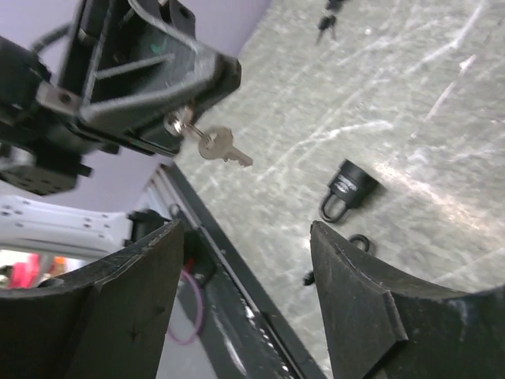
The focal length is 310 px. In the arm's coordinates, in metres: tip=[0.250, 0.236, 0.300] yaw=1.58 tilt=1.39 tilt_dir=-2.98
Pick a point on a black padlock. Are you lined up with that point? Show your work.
Black padlock: at (351, 185)
Spot straight below the gripper: (430, 290)
Offset right in the image: about -0.060 m
Offset up in the image: about 0.136 m
Image right, in the arm's axes = (cos(yaw), sin(yaw)) = (cos(1.58), sin(1.58)) = (-0.009, 1.000)
Image up, in the arm's axes = (-sin(yaw), cos(yaw)) = (-1.000, -0.009)
Move = offset right * image right + offset up * image up = -0.060 * (-0.009, 1.000) + 0.136 * (-1.000, -0.009) = (-0.135, -0.061) m
Target = tip + move = (0.250, 0.236) + (-0.135, -0.061) = (0.115, 0.175) m
Distance to move = sqrt((-0.135)^2 + (-0.061)^2) = 0.148 m
Lined up (within 0.02 m)? 0.148 >= 0.02, so no
